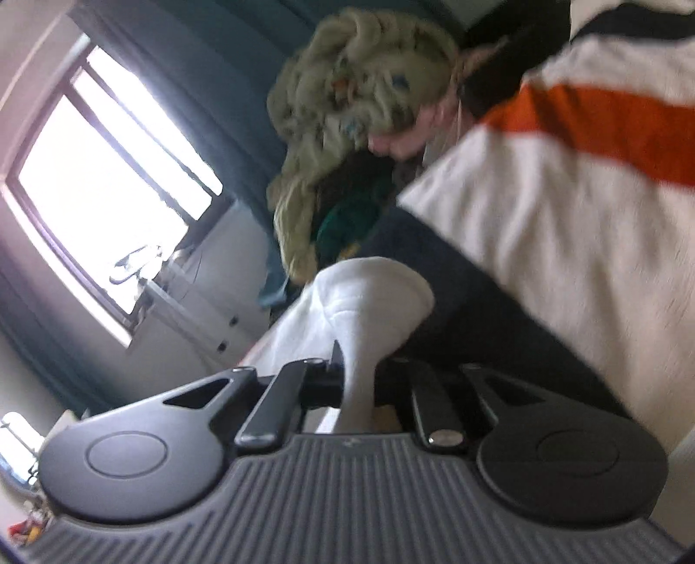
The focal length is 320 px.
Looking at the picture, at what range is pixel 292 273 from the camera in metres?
1.065

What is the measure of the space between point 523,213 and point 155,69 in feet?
5.315

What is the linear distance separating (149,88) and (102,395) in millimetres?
1700

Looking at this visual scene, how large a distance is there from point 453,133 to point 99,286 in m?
1.955

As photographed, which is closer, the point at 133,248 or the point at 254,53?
the point at 254,53

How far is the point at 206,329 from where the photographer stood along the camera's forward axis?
1396 mm

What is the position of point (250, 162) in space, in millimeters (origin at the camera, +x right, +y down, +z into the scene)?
(-439, -458, 1279)

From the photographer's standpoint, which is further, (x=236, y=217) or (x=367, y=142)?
(x=236, y=217)

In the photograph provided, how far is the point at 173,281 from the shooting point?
1.331 meters

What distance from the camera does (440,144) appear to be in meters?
0.841

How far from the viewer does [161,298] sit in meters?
1.145

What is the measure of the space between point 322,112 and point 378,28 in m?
0.373

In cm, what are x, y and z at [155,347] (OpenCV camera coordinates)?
(-108.7, 42.4, 149.5)

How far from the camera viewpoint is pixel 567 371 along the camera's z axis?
120 millimetres

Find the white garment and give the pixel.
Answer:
[373, 295]

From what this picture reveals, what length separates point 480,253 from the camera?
214mm

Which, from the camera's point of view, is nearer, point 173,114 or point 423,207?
point 423,207

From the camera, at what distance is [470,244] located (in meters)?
0.227
